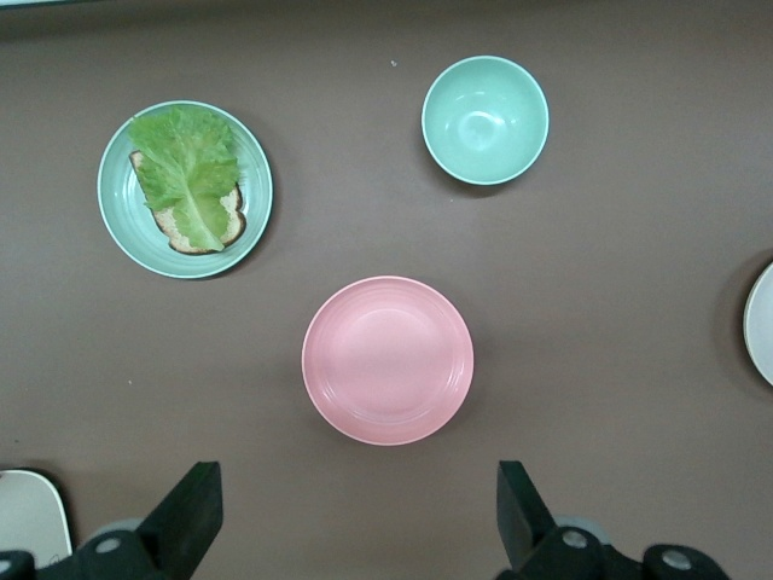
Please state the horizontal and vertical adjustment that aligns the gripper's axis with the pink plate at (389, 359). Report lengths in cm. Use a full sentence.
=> Aligning the claw with the pink plate at (389, 359) in the gripper's own frame takes 0.9 cm to the right and 4.9 cm down.
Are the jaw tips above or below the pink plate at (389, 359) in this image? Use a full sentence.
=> The jaw tips appear below the pink plate at (389, 359) in the image.
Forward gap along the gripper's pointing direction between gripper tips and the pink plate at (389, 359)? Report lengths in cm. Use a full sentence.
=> The axial distance from the jaws to the pink plate at (389, 359) is 39.3 cm.
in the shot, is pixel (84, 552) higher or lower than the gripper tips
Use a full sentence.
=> Pixel (84, 552) is lower in the shot.
